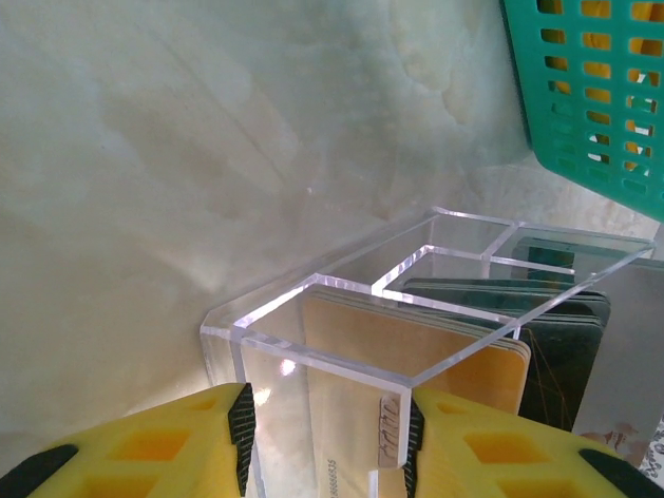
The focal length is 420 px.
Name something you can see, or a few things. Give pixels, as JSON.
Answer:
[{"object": "clear box", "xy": [340, 312]}]

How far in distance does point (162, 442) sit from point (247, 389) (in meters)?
0.021

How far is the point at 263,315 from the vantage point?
0.108 m

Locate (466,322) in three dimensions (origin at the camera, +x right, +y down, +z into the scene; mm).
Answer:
(31, 17, 96)

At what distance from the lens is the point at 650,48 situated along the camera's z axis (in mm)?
115

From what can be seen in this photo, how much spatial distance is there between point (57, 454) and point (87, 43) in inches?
2.50

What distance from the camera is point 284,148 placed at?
0.098 meters

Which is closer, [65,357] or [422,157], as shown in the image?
[65,357]

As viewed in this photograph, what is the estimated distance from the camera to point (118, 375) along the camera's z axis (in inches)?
3.34

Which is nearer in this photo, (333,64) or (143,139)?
(143,139)

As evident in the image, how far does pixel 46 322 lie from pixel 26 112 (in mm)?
36

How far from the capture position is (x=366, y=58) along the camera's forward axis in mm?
108

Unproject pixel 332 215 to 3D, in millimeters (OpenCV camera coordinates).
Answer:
(0, -9, 116)

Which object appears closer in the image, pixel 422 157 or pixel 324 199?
pixel 324 199

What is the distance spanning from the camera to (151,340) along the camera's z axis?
8.8 centimetres

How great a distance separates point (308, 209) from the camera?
0.359 ft

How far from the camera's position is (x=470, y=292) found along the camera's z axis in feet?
0.358

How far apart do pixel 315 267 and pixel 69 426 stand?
68 mm
